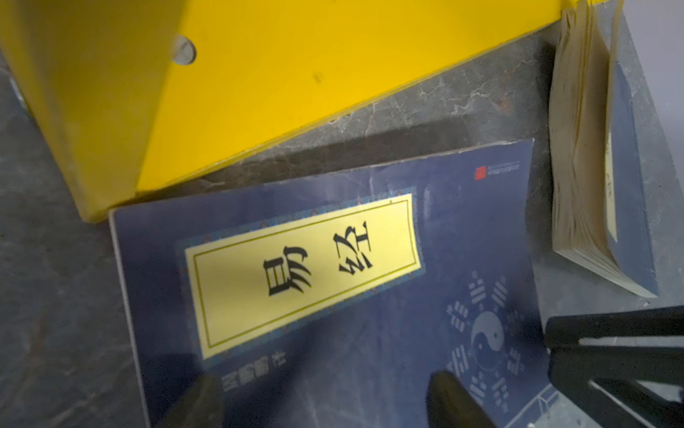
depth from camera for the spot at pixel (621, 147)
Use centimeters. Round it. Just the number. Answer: 29
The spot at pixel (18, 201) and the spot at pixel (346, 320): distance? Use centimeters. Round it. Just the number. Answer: 10
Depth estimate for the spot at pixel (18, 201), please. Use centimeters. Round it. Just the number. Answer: 9
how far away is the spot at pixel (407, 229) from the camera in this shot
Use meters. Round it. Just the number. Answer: 0.14
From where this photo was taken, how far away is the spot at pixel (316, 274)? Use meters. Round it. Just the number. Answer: 0.11
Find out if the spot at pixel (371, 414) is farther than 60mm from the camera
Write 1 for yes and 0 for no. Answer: 1
